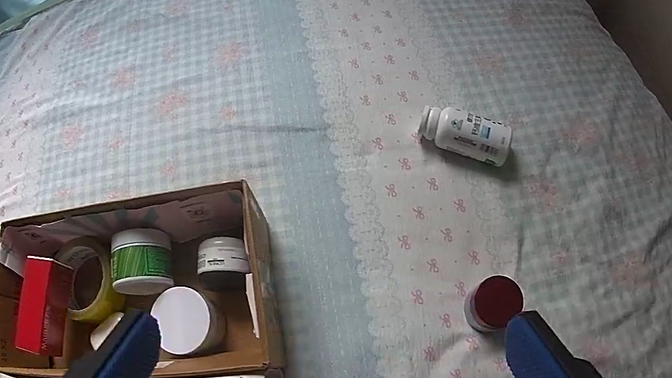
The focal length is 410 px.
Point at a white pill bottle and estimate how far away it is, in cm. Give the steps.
Position in the image: (466, 135)
Edge pixels: (459, 155), (473, 113)
Size in the image = √((473 - 459)² + (155 - 113)²) = 44 px
True size ≈ 4.9 cm
Depth = focal length · true size / size in the image = 410 · 4.9 / 44 = 45.7 cm
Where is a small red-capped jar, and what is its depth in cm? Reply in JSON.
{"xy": [493, 302], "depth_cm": 36.5}
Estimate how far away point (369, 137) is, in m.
0.481
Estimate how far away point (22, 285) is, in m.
0.375
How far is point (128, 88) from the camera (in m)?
0.534
